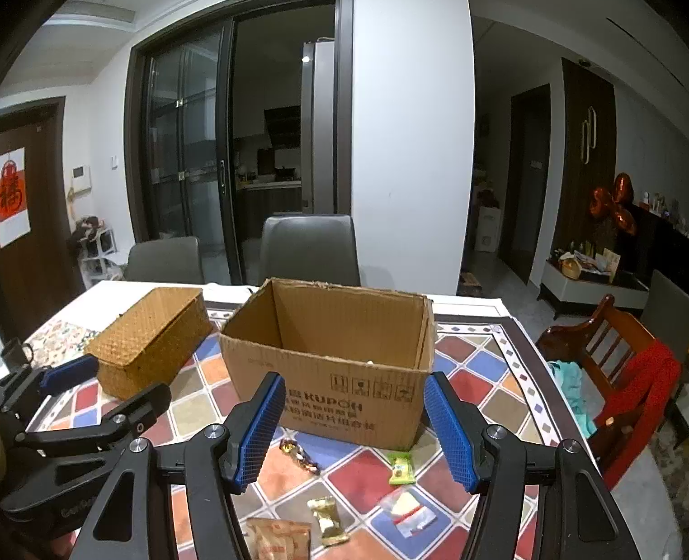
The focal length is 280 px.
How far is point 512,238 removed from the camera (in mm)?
2886

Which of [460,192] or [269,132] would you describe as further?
[269,132]

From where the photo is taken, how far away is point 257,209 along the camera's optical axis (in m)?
3.47

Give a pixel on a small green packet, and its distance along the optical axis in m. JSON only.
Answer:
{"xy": [402, 469], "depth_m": 0.264}

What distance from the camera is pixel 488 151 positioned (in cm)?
318.4

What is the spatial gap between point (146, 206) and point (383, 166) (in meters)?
1.65

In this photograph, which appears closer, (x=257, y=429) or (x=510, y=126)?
(x=257, y=429)

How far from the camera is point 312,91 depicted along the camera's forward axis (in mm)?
1355

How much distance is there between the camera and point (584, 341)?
57.8cm

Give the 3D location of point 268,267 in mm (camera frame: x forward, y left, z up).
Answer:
(1094, 305, 54)

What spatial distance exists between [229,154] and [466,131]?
1287mm

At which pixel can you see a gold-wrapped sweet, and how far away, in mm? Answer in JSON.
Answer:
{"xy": [328, 519], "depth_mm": 211}

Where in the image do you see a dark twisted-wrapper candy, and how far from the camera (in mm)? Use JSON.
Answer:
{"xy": [300, 456], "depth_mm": 280}

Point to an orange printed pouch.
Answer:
(279, 548)

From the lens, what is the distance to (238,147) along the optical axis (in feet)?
11.16

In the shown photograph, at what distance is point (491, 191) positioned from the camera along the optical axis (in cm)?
316.6

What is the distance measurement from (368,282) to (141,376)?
129.0cm

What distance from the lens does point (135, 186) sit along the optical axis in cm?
148.2

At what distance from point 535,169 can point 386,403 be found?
3.07 meters

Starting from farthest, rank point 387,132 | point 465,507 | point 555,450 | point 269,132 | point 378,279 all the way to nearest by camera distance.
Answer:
point 269,132 > point 378,279 > point 387,132 > point 465,507 > point 555,450

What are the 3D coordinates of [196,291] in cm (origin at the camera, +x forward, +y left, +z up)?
(51.6, 30.2, -1.9)
